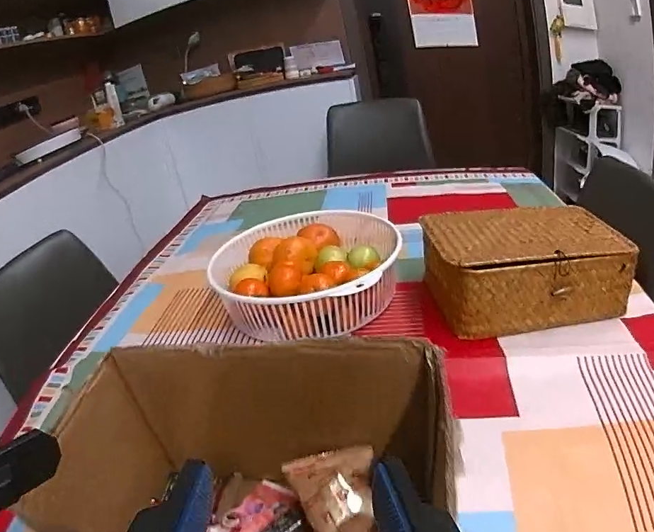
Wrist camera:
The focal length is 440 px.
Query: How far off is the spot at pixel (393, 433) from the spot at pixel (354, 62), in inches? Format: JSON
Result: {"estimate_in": 78.0}
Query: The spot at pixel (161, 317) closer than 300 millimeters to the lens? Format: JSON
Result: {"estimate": false}
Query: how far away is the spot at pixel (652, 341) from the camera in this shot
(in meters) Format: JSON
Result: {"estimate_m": 0.415}
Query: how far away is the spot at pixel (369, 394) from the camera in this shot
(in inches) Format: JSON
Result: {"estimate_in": 10.6}
